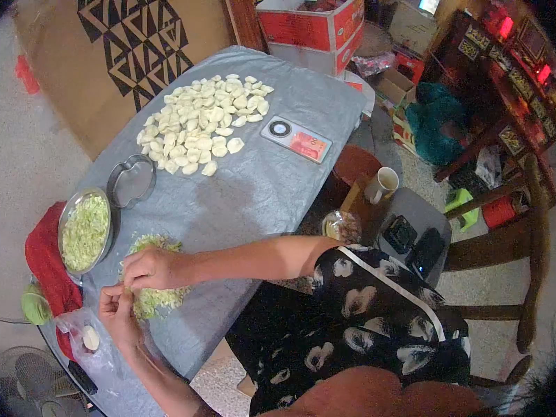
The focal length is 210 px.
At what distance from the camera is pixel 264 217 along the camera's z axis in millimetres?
427

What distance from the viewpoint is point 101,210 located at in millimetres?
376

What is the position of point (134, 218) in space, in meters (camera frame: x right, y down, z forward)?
(-0.322, 0.024, 0.403)

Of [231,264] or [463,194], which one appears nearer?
[231,264]

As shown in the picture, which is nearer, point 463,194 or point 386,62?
point 386,62

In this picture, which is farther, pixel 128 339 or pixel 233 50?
pixel 233 50

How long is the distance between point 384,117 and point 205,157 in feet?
4.974

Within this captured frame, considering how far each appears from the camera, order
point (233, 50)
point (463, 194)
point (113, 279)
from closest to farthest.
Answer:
point (113, 279)
point (233, 50)
point (463, 194)

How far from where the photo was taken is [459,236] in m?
1.211

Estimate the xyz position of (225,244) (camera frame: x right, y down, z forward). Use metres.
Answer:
(-0.101, 0.070, 0.401)

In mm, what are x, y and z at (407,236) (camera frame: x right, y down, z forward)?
(335, 73, 477)

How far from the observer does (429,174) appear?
1343 mm

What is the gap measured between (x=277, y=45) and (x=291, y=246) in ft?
3.141

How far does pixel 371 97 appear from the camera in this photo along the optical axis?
0.845m

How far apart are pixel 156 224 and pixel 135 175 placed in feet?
0.536

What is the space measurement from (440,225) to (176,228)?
2.352 ft

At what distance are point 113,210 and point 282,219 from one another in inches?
15.88

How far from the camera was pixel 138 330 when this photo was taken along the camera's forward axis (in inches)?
10.58

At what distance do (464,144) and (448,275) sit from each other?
113.6cm

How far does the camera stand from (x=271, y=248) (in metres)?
0.351

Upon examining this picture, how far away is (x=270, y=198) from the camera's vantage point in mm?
442

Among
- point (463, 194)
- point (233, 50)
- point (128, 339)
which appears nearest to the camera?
point (128, 339)

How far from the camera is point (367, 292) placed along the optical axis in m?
0.247
